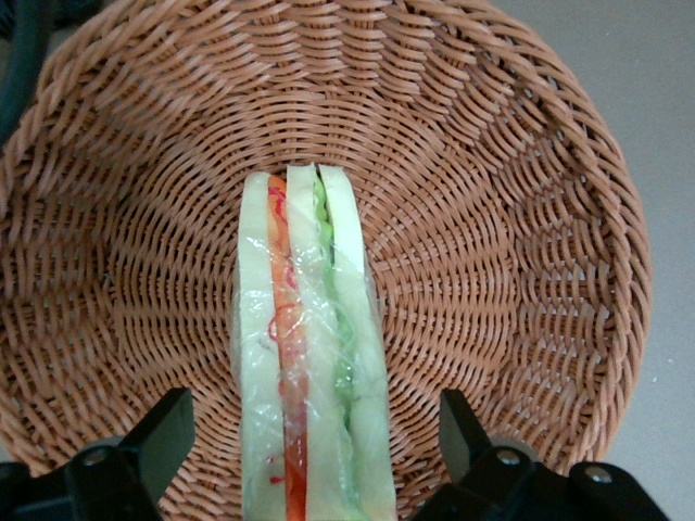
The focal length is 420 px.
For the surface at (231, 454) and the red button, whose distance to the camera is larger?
not found
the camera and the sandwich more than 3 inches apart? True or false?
true
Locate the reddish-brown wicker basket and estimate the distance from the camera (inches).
(510, 216), 8.5 inches
